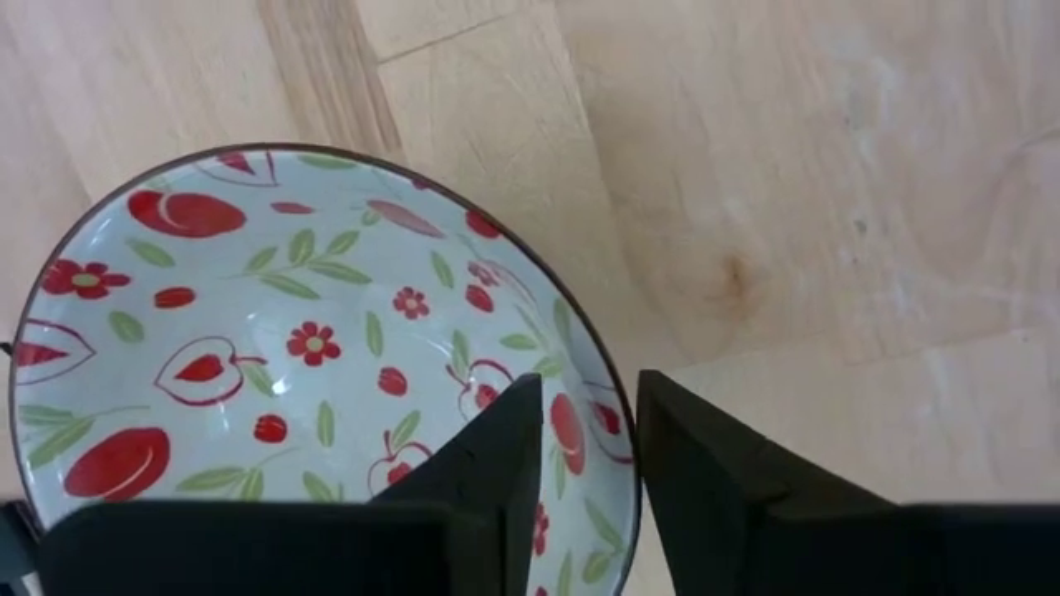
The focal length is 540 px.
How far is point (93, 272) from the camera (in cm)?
9.3
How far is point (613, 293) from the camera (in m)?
0.138
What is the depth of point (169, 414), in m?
0.110
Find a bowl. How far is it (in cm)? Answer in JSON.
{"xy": [289, 313], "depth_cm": 11.9}
